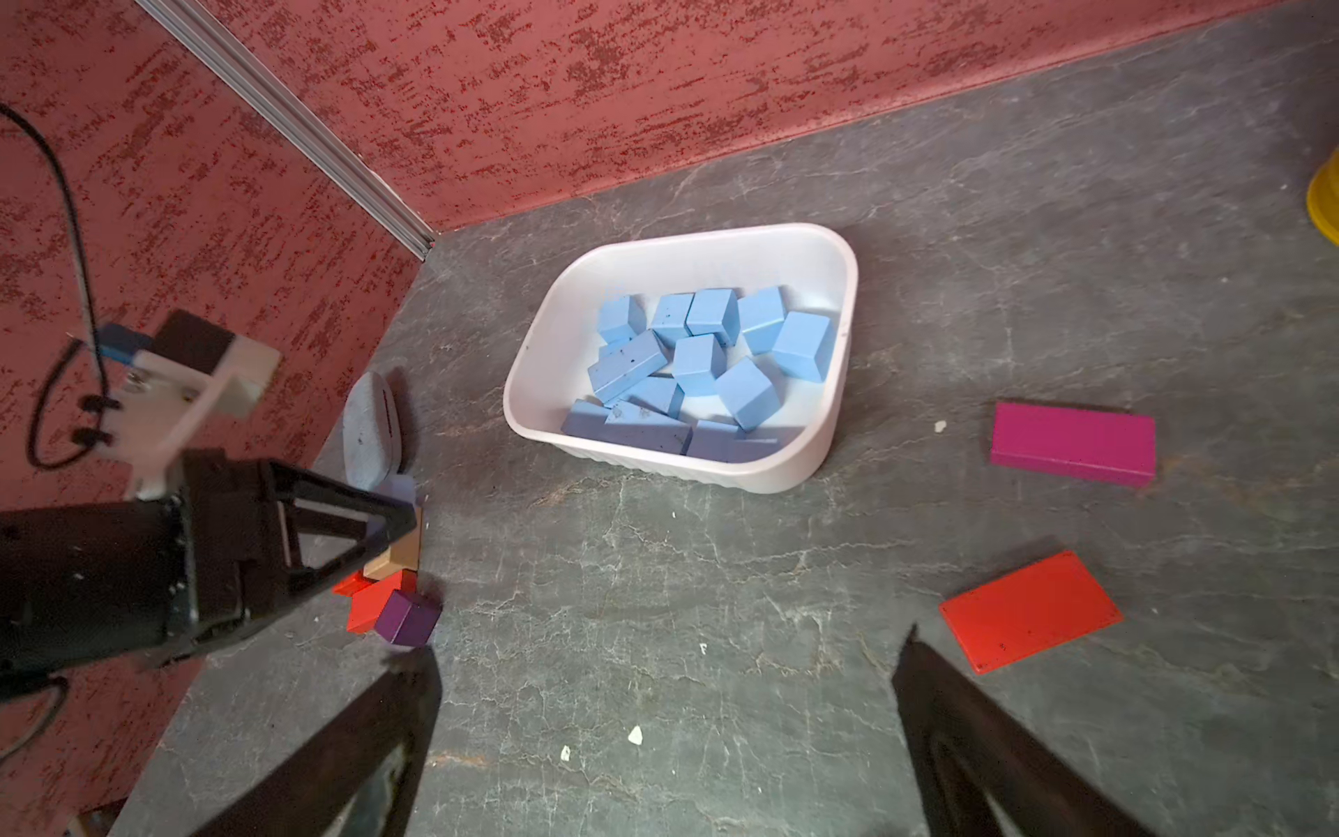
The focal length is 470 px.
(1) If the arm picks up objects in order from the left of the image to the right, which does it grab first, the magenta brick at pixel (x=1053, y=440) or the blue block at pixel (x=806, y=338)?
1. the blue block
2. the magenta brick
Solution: 1
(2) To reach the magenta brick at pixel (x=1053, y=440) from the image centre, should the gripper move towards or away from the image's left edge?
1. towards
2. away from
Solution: 2
